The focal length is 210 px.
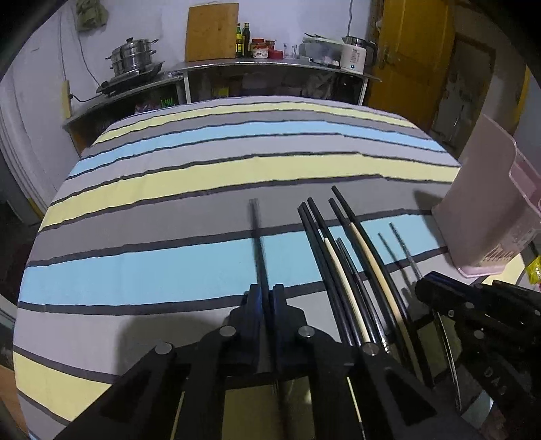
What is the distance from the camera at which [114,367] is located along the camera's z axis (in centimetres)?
8.9

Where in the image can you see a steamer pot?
(135, 57)

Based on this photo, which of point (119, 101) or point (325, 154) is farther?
point (119, 101)

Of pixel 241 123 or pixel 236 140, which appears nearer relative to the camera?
pixel 236 140

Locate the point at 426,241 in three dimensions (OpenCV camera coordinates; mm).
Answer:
(156, 5, 161)

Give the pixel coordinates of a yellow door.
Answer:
(409, 57)

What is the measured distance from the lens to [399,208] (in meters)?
0.183

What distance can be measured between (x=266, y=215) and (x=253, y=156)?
0.089 meters

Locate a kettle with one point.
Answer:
(352,56)

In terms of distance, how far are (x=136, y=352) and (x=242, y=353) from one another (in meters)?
0.086

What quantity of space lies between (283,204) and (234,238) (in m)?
0.053

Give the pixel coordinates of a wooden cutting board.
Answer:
(211, 32)

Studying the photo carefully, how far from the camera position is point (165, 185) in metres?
0.187

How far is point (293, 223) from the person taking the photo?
165 millimetres

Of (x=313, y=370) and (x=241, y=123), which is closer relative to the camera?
(x=313, y=370)

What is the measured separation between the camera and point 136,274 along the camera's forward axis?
0.429 ft

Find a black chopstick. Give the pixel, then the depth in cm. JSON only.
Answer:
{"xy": [257, 236], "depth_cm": 15.6}

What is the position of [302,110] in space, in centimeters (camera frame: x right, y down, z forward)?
(6.3, -22.9, 32.3)

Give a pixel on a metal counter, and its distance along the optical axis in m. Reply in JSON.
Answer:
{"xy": [270, 61], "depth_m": 0.811}

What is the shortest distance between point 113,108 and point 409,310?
1394mm

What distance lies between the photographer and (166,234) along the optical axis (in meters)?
0.153

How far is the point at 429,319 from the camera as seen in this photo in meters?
0.116

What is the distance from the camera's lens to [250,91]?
43.68 inches
